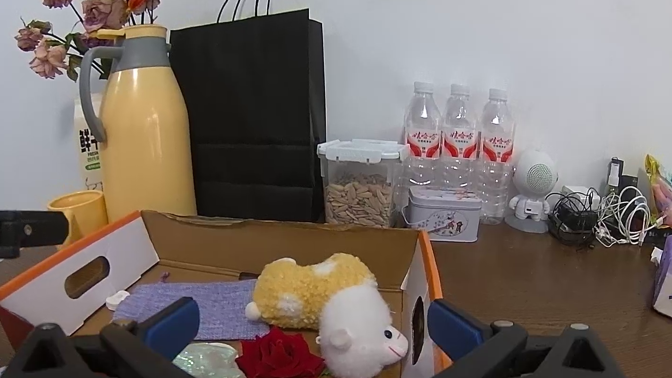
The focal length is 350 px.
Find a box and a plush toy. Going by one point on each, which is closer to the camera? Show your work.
Box: pixel (449, 214), depth ≈ 47.1 cm
Plush toy: pixel (333, 295), depth ≈ 26.7 cm
Depths: 26.7 < 47.1
Closer: plush toy
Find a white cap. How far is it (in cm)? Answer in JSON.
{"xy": [420, 86], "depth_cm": 52.0}
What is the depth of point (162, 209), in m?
0.449
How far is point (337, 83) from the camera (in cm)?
57.7
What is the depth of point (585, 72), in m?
0.462
